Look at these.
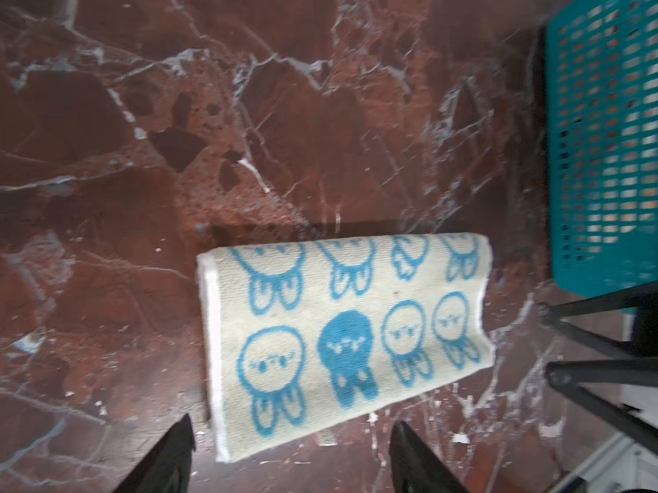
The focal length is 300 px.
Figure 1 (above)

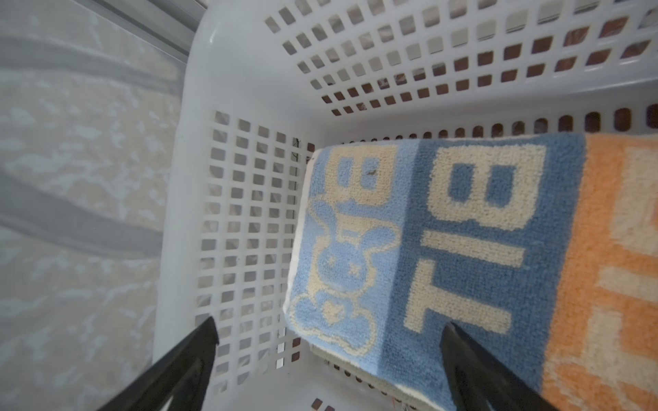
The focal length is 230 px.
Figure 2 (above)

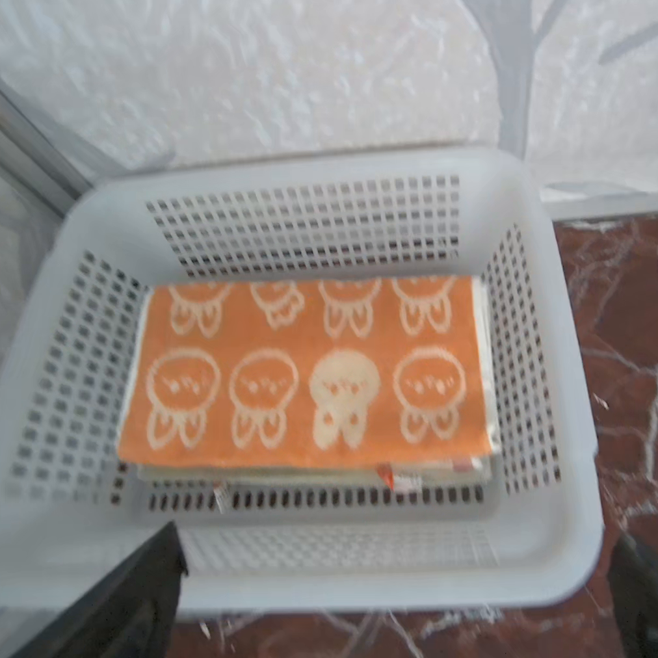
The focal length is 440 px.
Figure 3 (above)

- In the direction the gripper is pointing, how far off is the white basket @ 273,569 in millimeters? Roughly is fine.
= 87
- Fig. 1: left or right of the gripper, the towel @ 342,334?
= right
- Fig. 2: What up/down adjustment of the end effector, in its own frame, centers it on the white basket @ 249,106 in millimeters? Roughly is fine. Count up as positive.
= 74
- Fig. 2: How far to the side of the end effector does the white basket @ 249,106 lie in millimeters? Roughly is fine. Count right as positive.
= -49
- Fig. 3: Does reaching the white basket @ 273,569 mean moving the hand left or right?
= left
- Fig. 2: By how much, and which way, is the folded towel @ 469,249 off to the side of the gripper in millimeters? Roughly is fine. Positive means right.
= 67
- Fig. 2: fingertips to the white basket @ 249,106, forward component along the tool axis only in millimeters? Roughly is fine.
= 101
